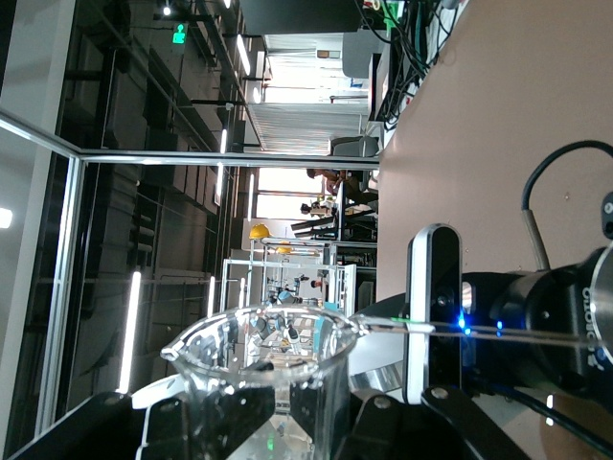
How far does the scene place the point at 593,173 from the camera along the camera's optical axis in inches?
11.88

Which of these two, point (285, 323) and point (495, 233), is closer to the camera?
point (285, 323)

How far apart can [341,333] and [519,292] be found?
10.8 centimetres

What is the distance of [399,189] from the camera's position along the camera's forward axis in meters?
1.019

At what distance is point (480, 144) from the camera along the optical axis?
0.518 m

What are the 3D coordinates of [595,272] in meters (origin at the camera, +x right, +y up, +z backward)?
(0.123, -0.018, -0.157)

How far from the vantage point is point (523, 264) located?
397mm

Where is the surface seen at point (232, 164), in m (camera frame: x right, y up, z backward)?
(-0.282, 0.248, -1.370)

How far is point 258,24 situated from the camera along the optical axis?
1.010m

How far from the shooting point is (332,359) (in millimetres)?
104

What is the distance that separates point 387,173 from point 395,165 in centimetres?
11.5

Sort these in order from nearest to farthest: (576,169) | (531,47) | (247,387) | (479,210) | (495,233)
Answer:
(247,387) < (576,169) < (531,47) < (495,233) < (479,210)

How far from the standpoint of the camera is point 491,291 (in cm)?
20.4

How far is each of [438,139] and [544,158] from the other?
35.9 cm

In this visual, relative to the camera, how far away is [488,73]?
505 mm

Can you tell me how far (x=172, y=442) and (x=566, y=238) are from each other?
1.190ft

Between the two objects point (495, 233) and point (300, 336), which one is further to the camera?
point (495, 233)
